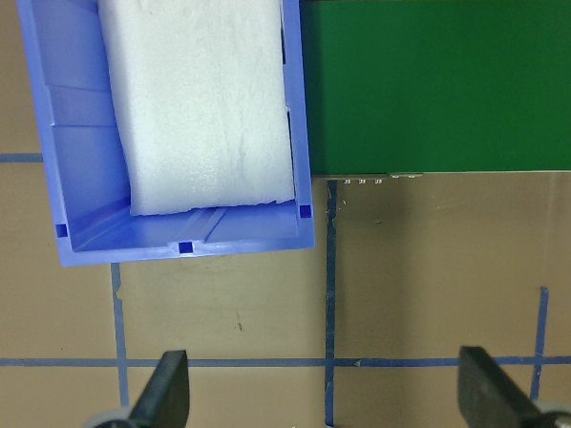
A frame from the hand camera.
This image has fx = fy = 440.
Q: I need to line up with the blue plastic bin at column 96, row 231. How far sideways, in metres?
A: Left: 0.176 metres
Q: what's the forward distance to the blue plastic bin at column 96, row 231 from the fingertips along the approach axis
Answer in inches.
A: 8.7 inches
